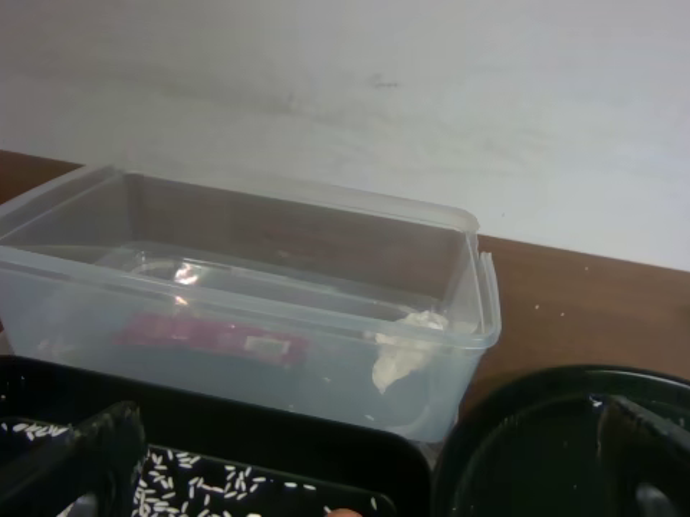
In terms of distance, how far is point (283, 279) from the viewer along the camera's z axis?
1.520 feet

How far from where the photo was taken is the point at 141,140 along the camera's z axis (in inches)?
25.63

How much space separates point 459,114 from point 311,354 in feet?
1.338

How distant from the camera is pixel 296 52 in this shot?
1.851ft

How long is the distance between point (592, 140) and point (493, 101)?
0.132 meters

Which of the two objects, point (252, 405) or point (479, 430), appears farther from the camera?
point (479, 430)

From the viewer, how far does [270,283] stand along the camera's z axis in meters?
0.454

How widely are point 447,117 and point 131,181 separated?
1.189 feet

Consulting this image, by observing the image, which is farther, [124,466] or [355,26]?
[355,26]

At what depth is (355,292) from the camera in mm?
458

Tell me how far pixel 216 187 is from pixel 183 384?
0.199 metres

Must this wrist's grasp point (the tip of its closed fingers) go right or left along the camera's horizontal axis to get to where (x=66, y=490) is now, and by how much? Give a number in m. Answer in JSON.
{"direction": "left", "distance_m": 0.049}

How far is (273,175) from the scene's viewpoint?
641mm

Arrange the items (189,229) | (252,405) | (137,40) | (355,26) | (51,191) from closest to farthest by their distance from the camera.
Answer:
(252,405)
(51,191)
(189,229)
(355,26)
(137,40)

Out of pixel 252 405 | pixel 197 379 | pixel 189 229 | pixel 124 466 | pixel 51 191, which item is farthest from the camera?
pixel 189 229

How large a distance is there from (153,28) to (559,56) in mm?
486

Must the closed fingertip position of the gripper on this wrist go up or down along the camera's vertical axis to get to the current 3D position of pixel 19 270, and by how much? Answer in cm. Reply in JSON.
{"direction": "up", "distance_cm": 2.7}

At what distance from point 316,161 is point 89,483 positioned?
0.567 m

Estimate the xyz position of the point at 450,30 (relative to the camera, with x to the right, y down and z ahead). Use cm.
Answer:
(12.1, -26.0, 52.4)

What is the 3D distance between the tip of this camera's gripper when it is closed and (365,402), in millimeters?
199

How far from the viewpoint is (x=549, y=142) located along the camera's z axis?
56.1 centimetres

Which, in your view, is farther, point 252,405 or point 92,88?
point 92,88

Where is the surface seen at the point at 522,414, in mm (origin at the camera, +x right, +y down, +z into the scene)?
(133, 117, 340)

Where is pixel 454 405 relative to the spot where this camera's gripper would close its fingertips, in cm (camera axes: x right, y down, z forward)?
(6.2, 5.6, 18.5)

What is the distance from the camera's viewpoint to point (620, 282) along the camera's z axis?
0.558 metres

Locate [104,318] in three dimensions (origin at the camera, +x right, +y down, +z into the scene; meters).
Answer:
(-0.141, 0.035, 0.283)

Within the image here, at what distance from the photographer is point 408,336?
246mm
